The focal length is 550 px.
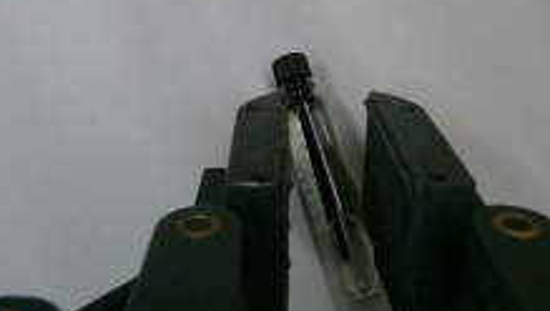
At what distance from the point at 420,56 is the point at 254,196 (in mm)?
67

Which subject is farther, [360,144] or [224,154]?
[224,154]

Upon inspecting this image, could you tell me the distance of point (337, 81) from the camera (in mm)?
121

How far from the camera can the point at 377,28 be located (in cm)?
12.4

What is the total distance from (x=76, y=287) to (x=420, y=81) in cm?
8.5

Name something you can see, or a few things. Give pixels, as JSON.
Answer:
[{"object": "small clear glass vial", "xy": [325, 181]}]

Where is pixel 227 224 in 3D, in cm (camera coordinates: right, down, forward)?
(-0.6, 0.8, 6.9)

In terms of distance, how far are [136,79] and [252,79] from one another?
2.6 cm

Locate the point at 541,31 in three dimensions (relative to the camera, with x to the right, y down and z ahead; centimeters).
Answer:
(6.1, -2.8, 12.2)

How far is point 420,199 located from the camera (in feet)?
0.237

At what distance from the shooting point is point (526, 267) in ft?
0.205

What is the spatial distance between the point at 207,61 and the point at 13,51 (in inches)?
1.81

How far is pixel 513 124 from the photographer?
0.384 feet

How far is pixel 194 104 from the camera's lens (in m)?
0.122

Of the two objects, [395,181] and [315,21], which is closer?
[395,181]

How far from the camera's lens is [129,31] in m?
0.127

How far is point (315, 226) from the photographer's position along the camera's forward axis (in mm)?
95
